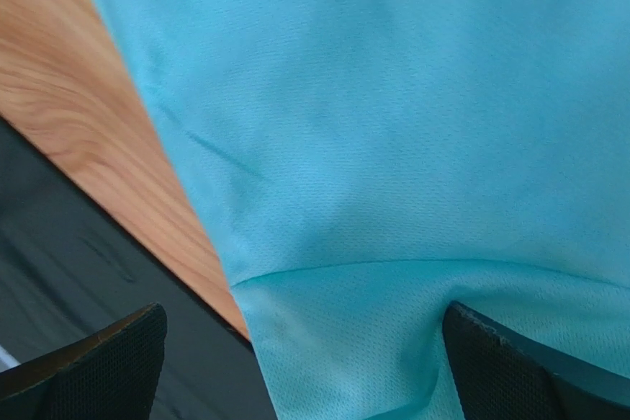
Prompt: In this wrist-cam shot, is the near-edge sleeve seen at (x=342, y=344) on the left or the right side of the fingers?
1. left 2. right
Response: 2

